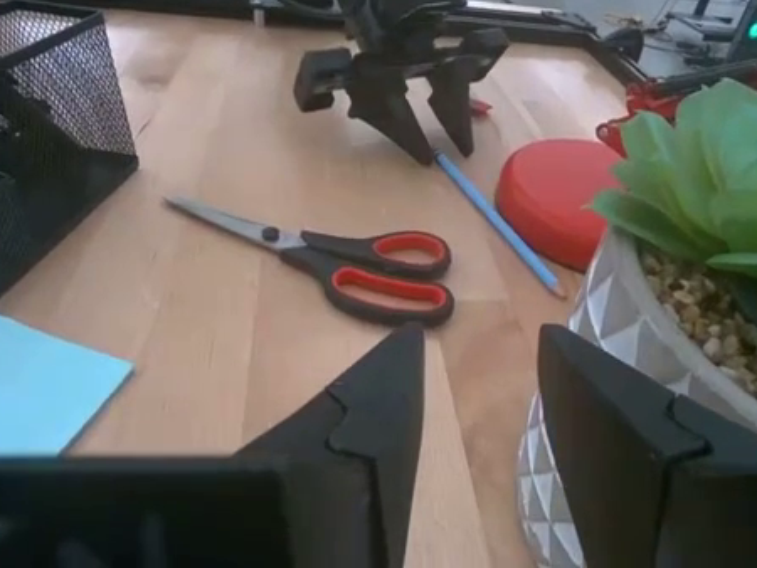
(1) Turning the picture a quarter turn clockwise, is the scissors located at (349, 262) then below or above the thin blue pen located at (530, 259)?
Options: below | above
Solution: above
(2) Splitting the image down the middle and listing items per half, on which half's list, left or right, does the thin blue pen located at (530, 259) not appear?
Options: left | right
Solution: left
